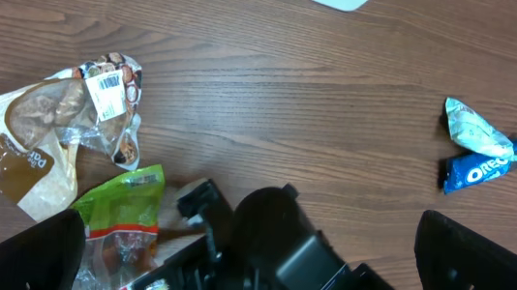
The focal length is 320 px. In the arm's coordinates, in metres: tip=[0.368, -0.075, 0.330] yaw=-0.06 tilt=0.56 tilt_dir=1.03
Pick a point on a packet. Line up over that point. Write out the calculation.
Packet: at (13, 135)
Going straight down, the gripper lands at: (173, 150)
Gap right in the image ≈ -0.173 m
Gap up in the image ≈ 0.021 m
Image right, in the arm's axes = (cos(yaw), sin(yaw)) = (cos(-0.06), sin(-0.06)) = (0.998, -0.060)
Image up, in the arm's axes = (-sin(yaw), cos(yaw)) = (0.060, 0.998)
Move = gap right × image right + gap up × image up = -0.173 × (0.998, -0.060) + 0.021 × (0.060, 0.998) = (-0.171, 0.031) m
Target = tip + move = (0.368, -0.075) + (-0.171, 0.031) = (0.197, -0.044) m
Distance to move = √((-0.171)² + 0.031²) = 0.174 m
Lined up before the move (within 0.02 m)? 0.174 ≥ 0.02, so no
